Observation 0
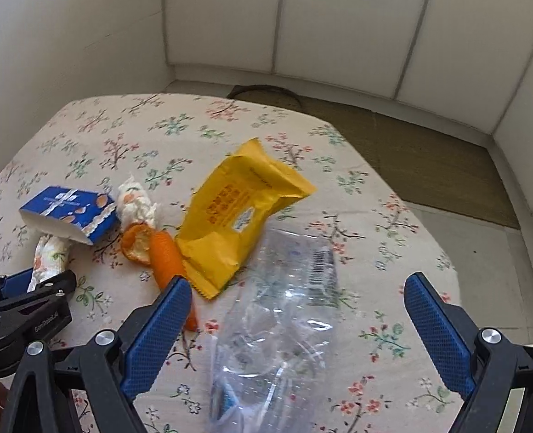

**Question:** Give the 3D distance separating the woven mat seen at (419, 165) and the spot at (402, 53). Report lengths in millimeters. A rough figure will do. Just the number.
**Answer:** 341

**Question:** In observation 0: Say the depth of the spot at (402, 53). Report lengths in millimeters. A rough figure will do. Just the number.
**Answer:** 662

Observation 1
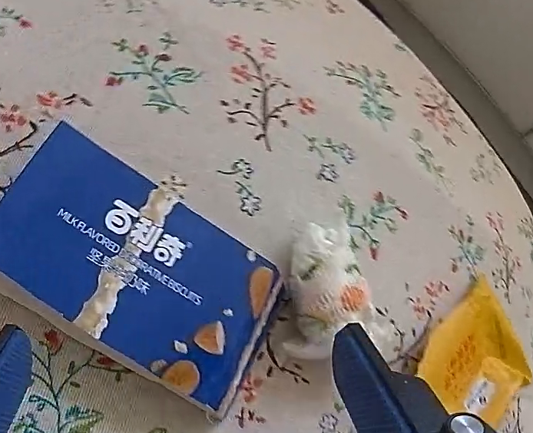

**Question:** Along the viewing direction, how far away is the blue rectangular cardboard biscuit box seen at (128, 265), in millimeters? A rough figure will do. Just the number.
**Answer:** 143

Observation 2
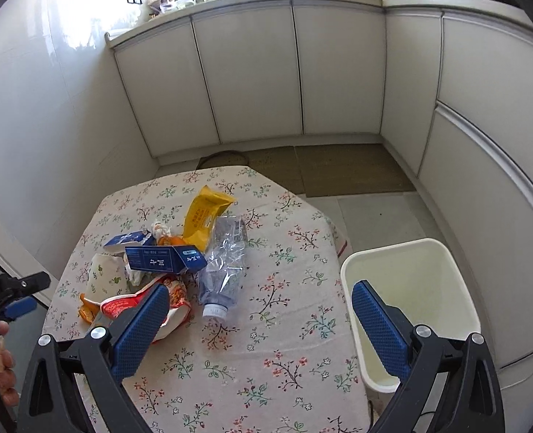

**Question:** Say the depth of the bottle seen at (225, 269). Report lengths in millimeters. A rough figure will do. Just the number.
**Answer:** 312

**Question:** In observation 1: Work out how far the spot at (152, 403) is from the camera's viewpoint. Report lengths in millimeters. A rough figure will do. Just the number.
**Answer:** 151

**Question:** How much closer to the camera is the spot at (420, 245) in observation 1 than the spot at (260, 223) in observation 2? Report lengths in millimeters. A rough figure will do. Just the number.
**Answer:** 173

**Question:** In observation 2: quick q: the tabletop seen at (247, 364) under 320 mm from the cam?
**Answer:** Yes

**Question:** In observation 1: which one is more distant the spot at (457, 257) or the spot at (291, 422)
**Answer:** spot at (457, 257)

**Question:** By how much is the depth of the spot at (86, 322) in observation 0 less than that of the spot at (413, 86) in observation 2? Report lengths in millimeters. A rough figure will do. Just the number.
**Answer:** 409

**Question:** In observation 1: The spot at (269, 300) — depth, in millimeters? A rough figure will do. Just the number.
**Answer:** 169

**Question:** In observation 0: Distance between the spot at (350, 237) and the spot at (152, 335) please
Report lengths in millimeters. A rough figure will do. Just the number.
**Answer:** 207

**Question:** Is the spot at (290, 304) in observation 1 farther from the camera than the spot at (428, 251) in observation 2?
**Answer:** No

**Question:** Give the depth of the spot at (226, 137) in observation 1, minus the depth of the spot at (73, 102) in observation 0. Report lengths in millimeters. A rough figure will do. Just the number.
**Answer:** -199

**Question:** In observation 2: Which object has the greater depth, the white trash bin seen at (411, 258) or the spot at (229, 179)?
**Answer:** spot at (229, 179)

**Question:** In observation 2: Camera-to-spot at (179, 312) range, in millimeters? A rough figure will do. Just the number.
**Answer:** 271

